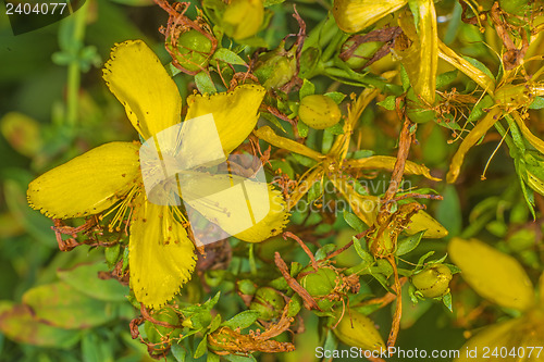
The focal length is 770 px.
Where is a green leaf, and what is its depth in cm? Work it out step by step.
Pixel: (72, 307)
Edges: (23, 298), (131, 316)
Span in the image = √((131 - 23)² + (316 - 298)²) = 109 px
Actual span ≈ 1.2 cm
Depth = focal length · actual span / span in the image = 770 · 1.2 / 109 = 8.5 cm
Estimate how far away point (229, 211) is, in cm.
7.4
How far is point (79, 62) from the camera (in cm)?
9.1
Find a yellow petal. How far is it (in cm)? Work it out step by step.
Pixel: (158, 253)
Edges: (144, 196), (162, 304)
Span in the image = √((162 - 144)² + (304 - 196)²) = 109 px
Actual span ≈ 1.1 cm
Depth = focal length · actual span / span in the image = 770 · 1.1 / 109 = 7.8 cm
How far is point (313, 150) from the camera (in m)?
0.079
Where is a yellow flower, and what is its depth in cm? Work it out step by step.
Pixel: (125, 175)
Edges: (136, 297), (156, 55)
Span in the image = √((156 - 136)² + (297 - 55)²) = 243 px
Actual span ≈ 2.3 cm
Depth = focal length · actual span / span in the image = 770 · 2.3 / 243 = 7.3 cm
